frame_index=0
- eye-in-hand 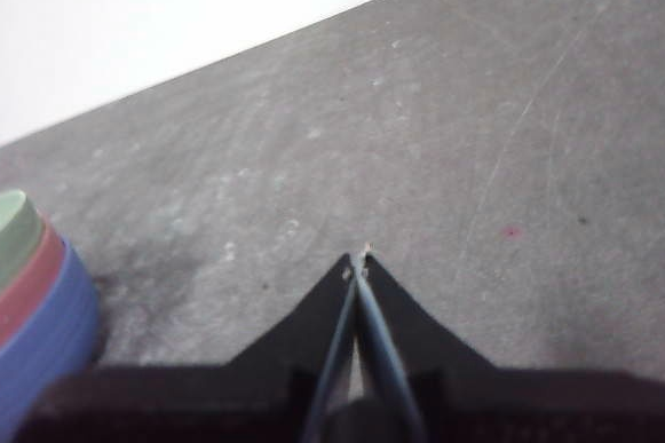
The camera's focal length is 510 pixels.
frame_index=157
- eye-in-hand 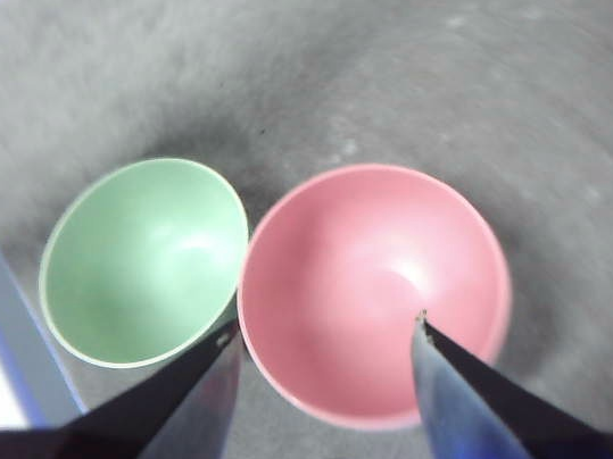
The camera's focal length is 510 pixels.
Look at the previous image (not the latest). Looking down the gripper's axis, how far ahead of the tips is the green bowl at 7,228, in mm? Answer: 136 mm
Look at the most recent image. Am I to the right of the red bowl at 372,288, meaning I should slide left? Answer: No
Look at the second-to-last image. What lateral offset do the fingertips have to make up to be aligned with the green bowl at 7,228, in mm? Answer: Left by 190 mm
